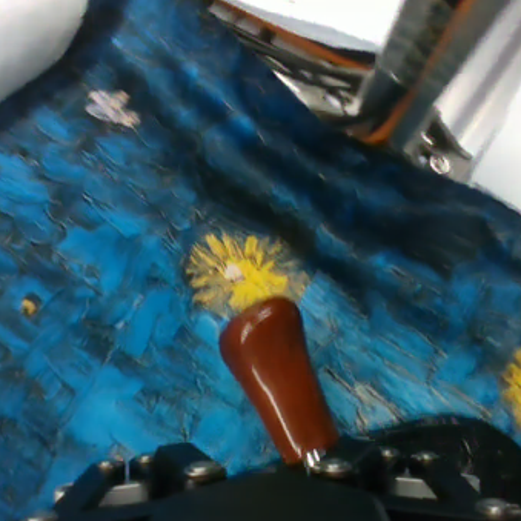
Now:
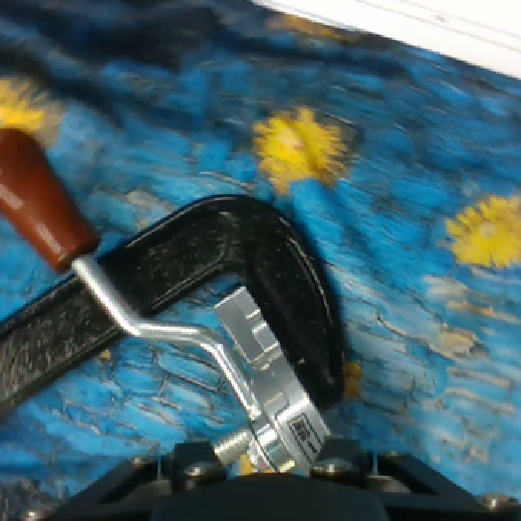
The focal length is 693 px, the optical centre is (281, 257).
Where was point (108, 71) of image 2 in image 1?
[375, 260]
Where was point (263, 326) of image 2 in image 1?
out of view
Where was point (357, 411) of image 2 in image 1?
out of view
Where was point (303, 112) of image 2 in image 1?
out of view
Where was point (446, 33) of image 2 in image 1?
out of view
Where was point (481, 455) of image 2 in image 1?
out of view
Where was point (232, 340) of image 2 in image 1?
out of view
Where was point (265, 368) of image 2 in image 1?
out of view
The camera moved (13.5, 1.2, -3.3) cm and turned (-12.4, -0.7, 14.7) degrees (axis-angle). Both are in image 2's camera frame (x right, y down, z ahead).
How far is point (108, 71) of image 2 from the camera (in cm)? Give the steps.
Same point in image 1: (375, 260)
Lens distortion: small
Corrected for the turn = (375, 260) rotated by (12.4, 0.7, -14.7) degrees = (364, 83)
Parallax in x = 364 - 108 = 256 px
Pixels from centre = 364 - 281 = 83 px
Depth = (focal length * move right - pixels from centre * move ahead) / parallax = (693 * 13.5 - 83 * (-3.3)) / 256 = (9355.5 - (-273.9)) / 256 = 9629.4 / 256 = 37.6 cm
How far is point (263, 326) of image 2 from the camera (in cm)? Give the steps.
Same point in image 1: out of view, so can't triangulate
Depth: about 35.8 cm
